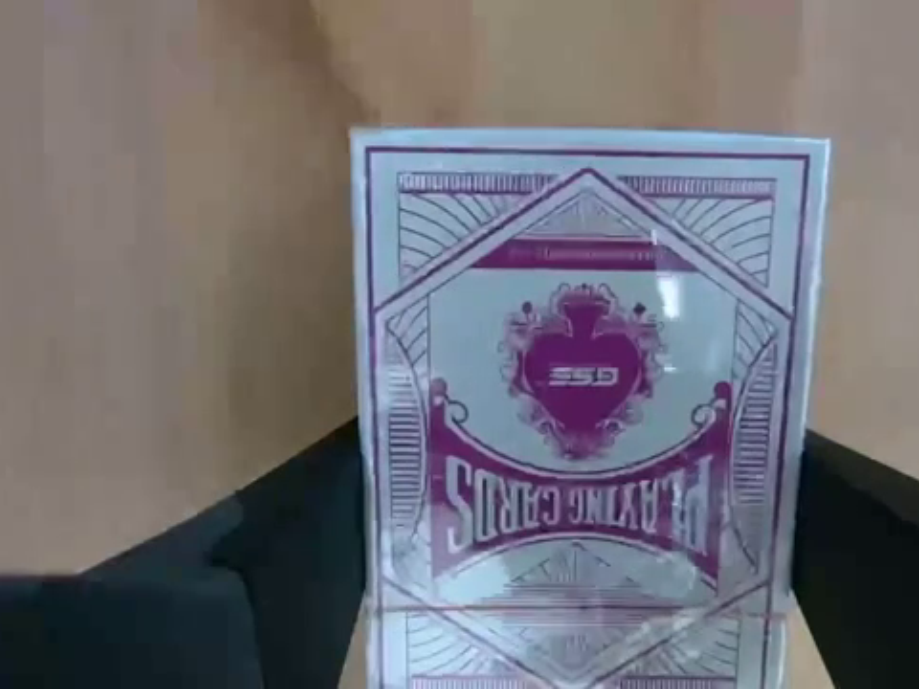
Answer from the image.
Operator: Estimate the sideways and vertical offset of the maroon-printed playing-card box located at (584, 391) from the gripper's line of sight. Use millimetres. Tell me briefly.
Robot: 4 mm to the left and 20 mm up.
